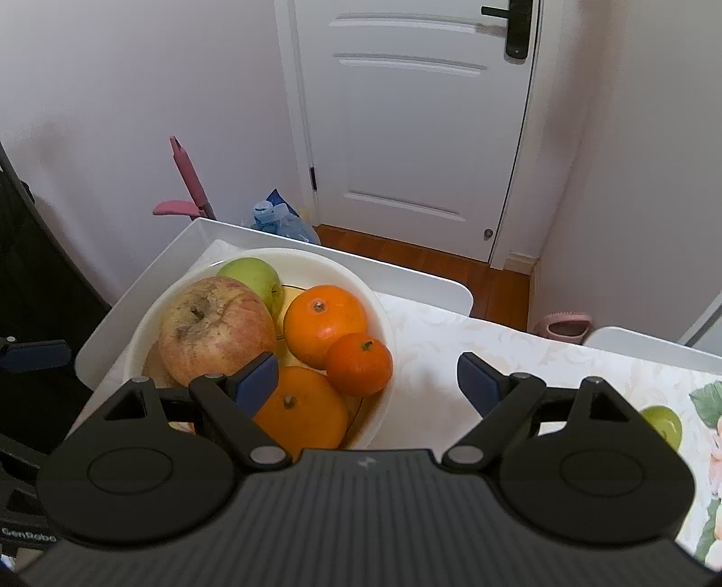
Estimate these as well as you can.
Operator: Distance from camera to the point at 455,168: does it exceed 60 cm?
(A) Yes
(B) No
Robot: (A)
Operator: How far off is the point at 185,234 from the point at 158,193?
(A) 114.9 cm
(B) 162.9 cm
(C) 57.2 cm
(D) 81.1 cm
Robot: (C)
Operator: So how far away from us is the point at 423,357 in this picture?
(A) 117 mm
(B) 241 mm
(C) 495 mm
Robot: (B)
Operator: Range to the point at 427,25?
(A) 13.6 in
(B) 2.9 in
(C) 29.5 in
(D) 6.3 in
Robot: (C)
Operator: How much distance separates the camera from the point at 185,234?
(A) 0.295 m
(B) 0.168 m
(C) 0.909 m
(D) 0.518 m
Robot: (A)
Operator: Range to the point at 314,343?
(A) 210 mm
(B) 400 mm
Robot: (A)
